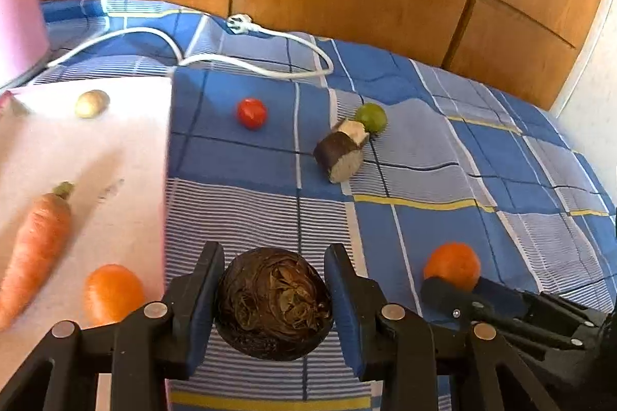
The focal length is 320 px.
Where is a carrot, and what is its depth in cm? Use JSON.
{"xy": [32, 256], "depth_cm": 13.8}
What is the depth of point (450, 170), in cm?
27.8
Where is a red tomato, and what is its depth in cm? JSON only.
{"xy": [252, 112], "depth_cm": 28.0}
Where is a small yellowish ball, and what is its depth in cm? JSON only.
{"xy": [91, 103], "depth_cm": 25.2}
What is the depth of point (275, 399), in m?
0.131
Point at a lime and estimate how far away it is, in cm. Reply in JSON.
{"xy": [371, 117], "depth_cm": 29.7}
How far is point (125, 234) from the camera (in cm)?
18.6
